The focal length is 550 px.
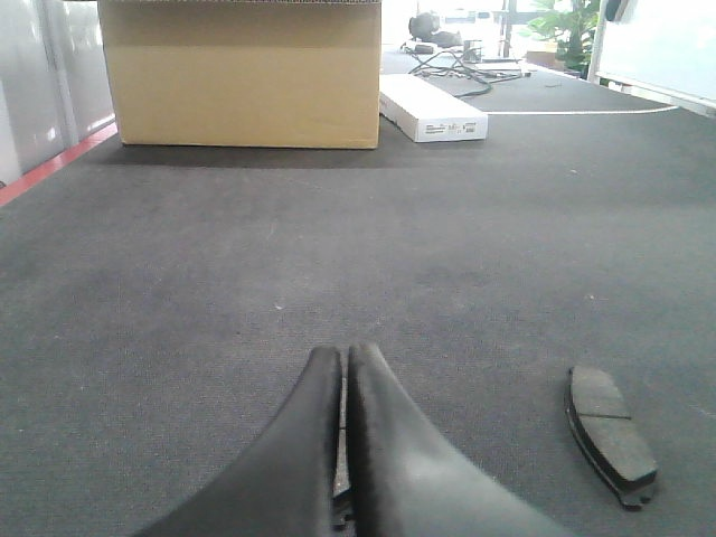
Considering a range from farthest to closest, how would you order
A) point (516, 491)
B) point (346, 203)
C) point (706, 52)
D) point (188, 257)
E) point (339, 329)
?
point (706, 52)
point (346, 203)
point (188, 257)
point (339, 329)
point (516, 491)

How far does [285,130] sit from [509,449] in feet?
2.429

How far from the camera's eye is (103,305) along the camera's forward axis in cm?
48.1

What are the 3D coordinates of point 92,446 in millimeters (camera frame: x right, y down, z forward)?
(-150, 121, 332)

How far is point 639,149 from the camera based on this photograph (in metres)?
0.989

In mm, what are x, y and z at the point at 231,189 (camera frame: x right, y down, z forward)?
(-158, -77, 773)

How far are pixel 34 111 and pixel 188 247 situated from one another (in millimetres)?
501

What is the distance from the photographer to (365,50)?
915mm

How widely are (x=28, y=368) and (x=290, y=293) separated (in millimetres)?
209

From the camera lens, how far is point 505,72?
1991 mm

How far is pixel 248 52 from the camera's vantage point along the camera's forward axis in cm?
91.4

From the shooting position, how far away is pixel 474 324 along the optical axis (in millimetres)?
454

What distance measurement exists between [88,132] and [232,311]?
2.518 feet

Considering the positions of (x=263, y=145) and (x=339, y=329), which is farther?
(x=263, y=145)

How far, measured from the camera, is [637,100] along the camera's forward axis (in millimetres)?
1456

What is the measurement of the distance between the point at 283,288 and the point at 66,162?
56.9 cm

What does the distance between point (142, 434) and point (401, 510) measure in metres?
0.317

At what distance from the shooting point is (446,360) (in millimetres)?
410

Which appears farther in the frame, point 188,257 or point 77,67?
point 77,67

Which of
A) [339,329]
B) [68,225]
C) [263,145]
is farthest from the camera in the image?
[263,145]

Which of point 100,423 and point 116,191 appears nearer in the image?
point 100,423

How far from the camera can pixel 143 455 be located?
326 millimetres

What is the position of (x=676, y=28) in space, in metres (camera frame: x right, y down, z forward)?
(0.851, -0.554, 1.423)
